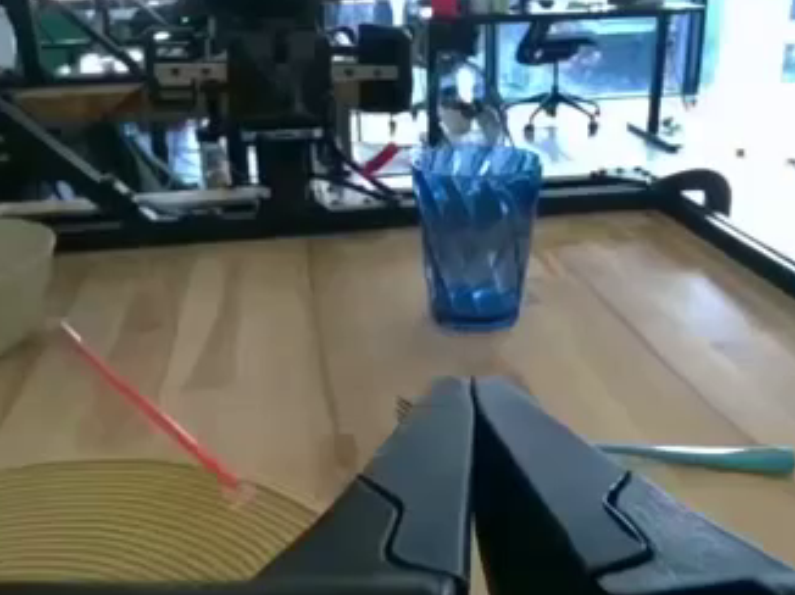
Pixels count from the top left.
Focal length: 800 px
Project the centers of the blue handle and the cup onto the image's horizontal axis. Which end of the resulting interval, left or right, comes from the cup?

left

A vertical line sweeps across the photo from right to left. Which does it reach last, the cup or the blue handle?

the cup

